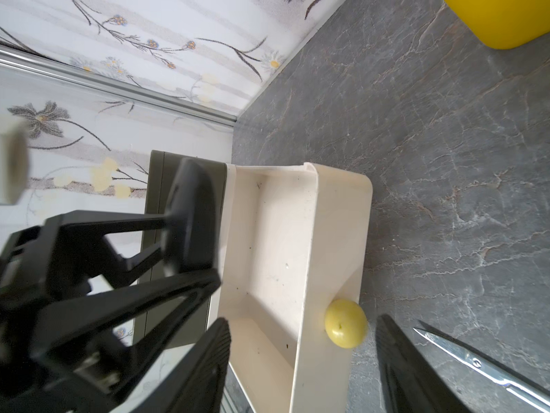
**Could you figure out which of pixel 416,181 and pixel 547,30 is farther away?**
pixel 416,181

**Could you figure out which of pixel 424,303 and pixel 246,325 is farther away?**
pixel 246,325

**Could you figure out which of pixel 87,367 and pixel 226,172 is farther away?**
pixel 226,172

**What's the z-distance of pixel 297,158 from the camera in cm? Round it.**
41cm

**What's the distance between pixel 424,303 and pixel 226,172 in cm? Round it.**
23cm

